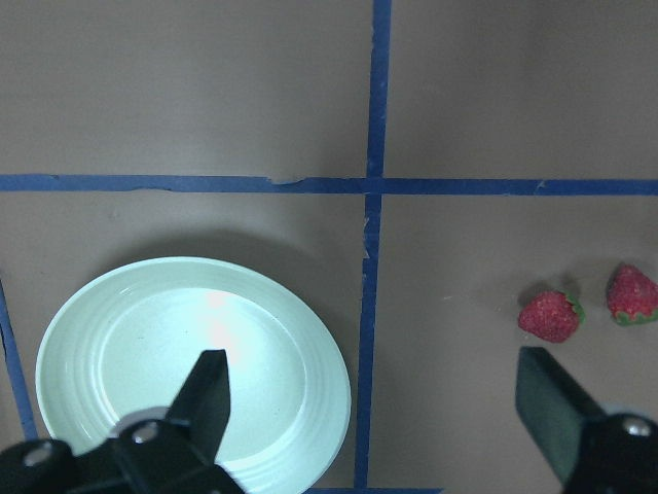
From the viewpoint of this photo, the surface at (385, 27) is 256 millimeters away.
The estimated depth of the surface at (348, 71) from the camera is 263 millimeters.
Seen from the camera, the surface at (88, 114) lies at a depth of 269 millimeters.
